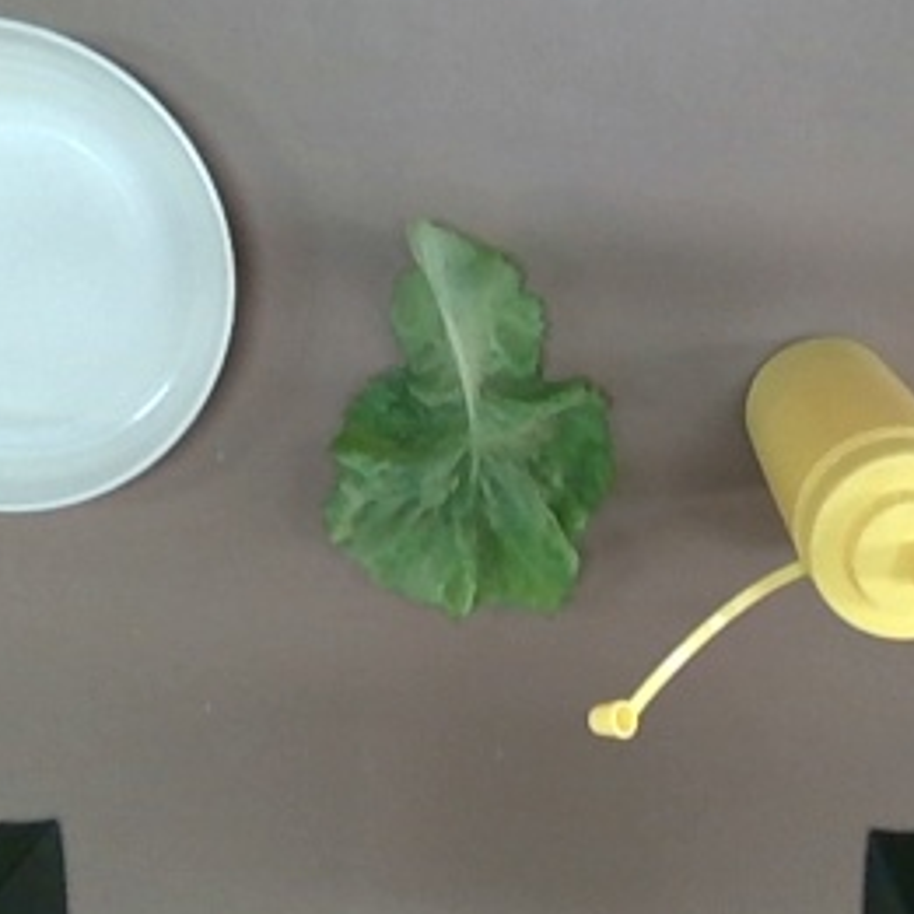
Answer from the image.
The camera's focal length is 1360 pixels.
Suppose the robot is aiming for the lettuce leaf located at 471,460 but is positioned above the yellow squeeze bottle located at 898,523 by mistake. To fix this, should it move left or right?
Left
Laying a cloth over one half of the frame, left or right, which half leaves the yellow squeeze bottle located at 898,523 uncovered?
Left
